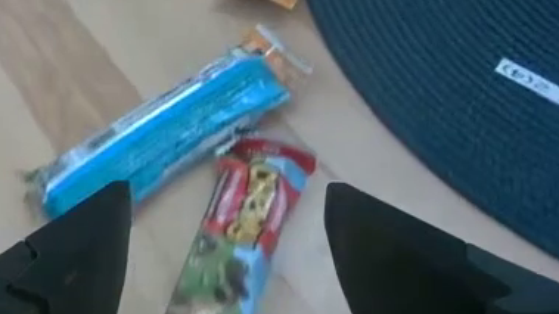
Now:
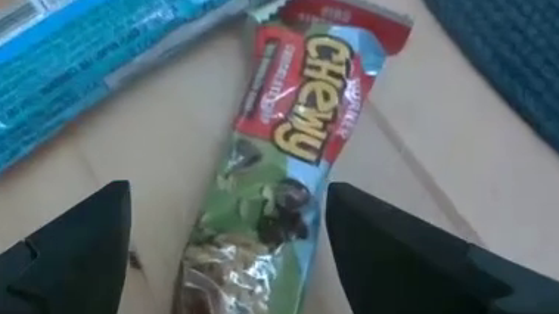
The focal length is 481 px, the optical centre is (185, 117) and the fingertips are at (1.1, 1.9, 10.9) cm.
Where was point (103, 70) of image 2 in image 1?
[161, 166]
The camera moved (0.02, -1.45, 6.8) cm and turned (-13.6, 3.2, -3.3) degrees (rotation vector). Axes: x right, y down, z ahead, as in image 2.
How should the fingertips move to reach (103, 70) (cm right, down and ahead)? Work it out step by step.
Same point in image 1: (161, 166)
Lens distortion: small
Without the rotation = (161, 166) rotated by (13.6, -3.2, 3.3) degrees = (134, 49)
Disparity in x = 134 - 103 = 31 px
Pixels from centre = 134 - 185 = -51 px
Depth = (focal length · move right - pixels from centre · move ahead) / disparity = (481 · 0.02 - (-51) · 6.8) / 31 = (9.62 - (-346.8)) / 31 = 356.42 / 31 = 11.5 cm
Right of the camera = (x - centre x) · depth / focal length = (103 - 185) · 11.5 / 481 = -2.0 cm
Down from the camera = (y - centre y) · depth / focal length = (70 - 117) · 11.5 / 481 = -1.1 cm
Offset = (right, down, depth) - fingertips = (-2.0, -1.1, 11.5) - (1.1, 1.9, 10.9) = (-3.1, -3.0, 0.6) cm
Is that point where the fingertips would close? no
